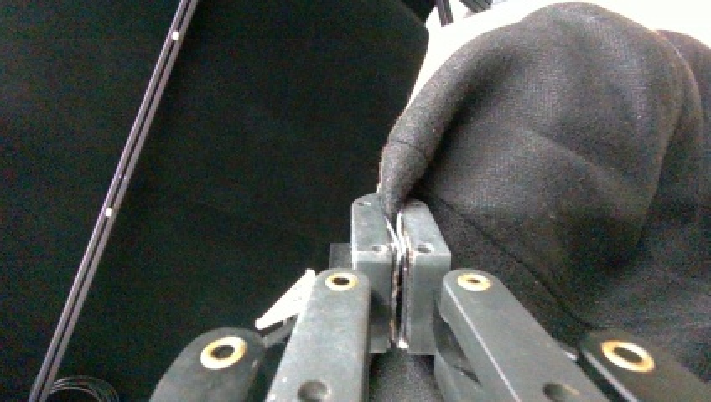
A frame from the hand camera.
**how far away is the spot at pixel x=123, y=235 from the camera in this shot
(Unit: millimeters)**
1075 mm

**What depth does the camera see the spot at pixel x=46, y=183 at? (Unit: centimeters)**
95.3 cm

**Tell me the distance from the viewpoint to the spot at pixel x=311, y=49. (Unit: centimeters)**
122.4 cm

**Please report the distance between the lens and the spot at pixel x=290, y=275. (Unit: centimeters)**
134.6 cm

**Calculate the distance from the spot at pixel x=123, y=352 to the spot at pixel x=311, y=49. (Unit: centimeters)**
116.1 cm

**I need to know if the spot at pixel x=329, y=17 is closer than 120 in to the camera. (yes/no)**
yes

